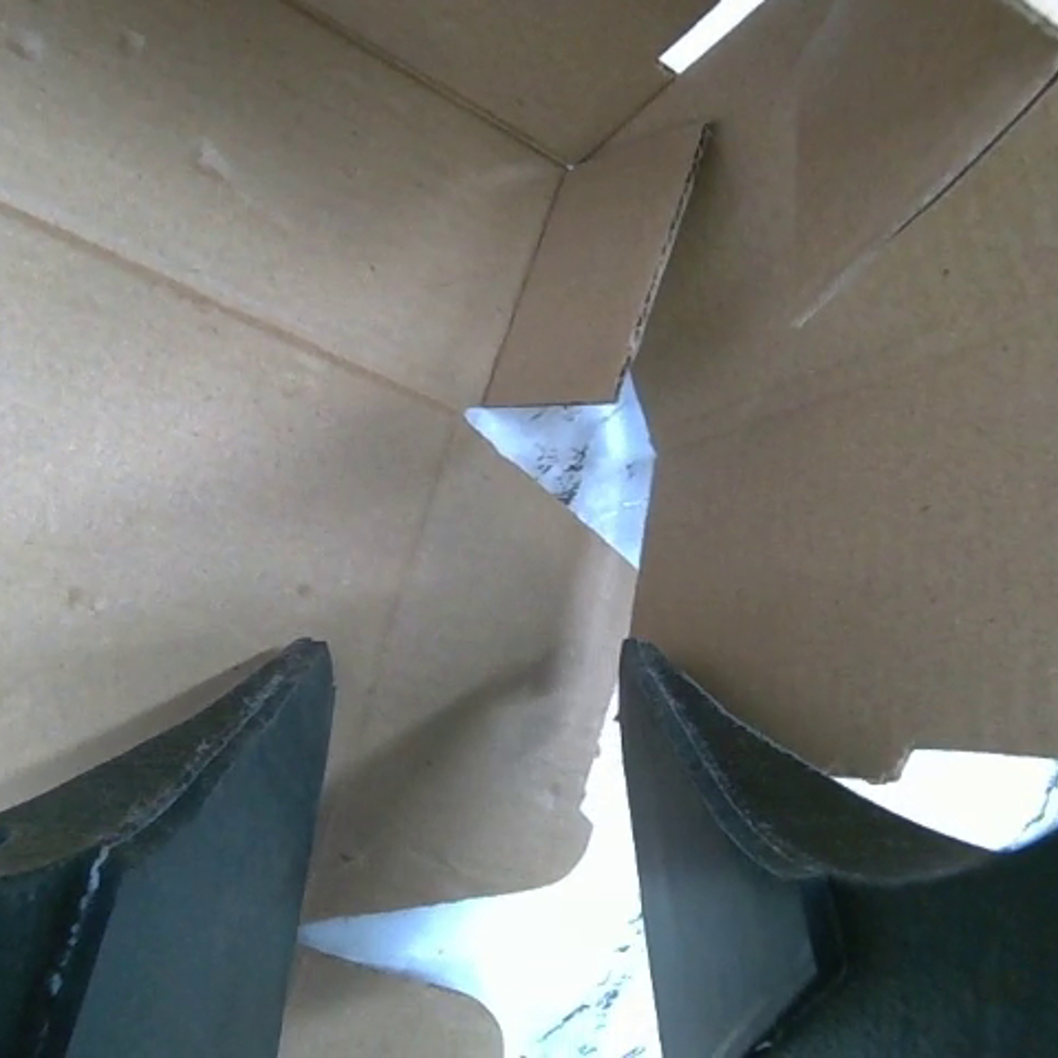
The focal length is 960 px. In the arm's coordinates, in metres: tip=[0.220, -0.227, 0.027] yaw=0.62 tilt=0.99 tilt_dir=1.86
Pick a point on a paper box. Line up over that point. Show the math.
Paper box: at (16, 397)
Where the gripper would land: (439, 655)
Offset right in the image ≈ -0.064 m
Offset up in the image ≈ 0.038 m
Image right, in the arm's axes = (cos(yaw), sin(yaw)) = (cos(0.62), sin(0.62)) = (0.814, 0.581)
Image up, in the arm's axes = (-sin(yaw), cos(yaw)) = (-0.581, 0.814)
Move = offset right * image right + offset up * image up = -0.064 * (0.814, 0.581) + 0.038 * (-0.581, 0.814) = (-0.074, -0.006) m
Goal = tip + move = (0.220, -0.227) + (-0.074, -0.006) = (0.146, -0.233) m
Length of the move = sqrt((-0.074)^2 + (-0.006)^2) = 0.074 m
Already lined up (within 0.02 m)? 0.074 >= 0.02, so no
